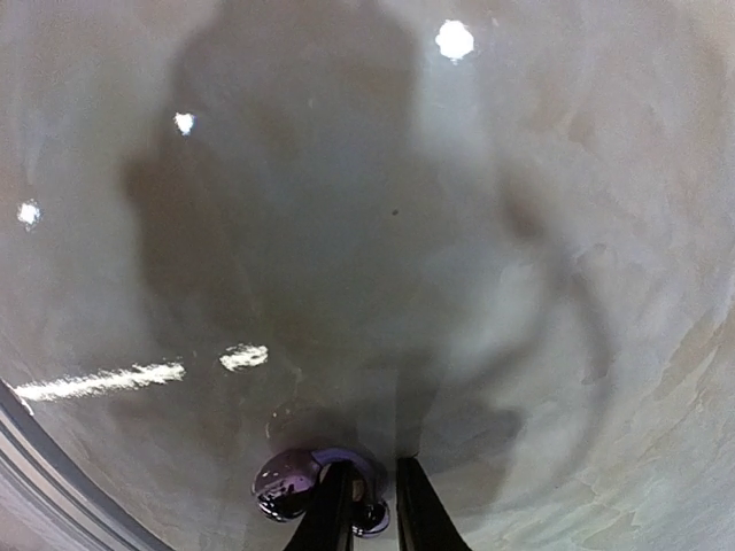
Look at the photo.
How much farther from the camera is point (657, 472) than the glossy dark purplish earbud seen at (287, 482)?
0.9 inches
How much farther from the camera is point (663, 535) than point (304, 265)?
2.9 inches
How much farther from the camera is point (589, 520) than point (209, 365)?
1.5 inches
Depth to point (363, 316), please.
2.8 inches
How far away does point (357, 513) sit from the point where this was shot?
3.5 inches
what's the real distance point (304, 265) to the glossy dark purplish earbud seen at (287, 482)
2.1 inches
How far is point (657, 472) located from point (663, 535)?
4.0 inches
